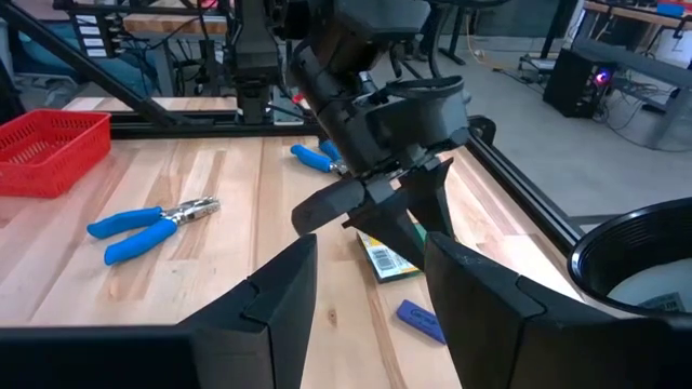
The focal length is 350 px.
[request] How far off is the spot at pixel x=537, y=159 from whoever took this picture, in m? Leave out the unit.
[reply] 2.466
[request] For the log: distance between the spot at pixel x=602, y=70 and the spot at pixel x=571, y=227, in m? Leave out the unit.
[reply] 3.322
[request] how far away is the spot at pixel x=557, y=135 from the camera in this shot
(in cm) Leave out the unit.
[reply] 278.6
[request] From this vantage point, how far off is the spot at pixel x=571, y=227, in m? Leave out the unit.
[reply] 0.436
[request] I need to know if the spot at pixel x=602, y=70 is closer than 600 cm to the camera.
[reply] Yes.
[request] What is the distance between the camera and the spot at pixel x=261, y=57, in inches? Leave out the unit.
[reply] 20.5
